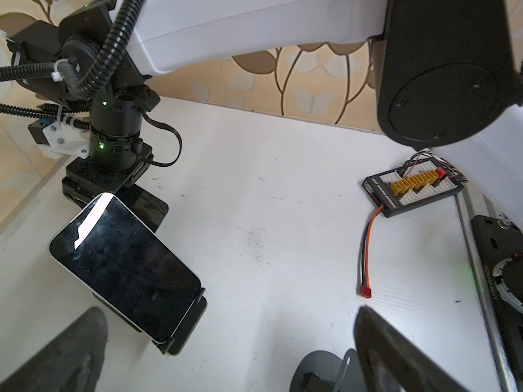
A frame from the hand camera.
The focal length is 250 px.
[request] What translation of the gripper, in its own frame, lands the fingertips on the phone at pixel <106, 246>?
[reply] left 119 millimetres, down 74 millimetres and forward 121 millimetres
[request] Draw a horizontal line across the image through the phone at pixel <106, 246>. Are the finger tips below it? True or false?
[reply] true
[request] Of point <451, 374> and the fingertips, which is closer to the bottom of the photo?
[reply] point <451, 374>
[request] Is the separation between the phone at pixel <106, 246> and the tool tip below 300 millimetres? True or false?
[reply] true
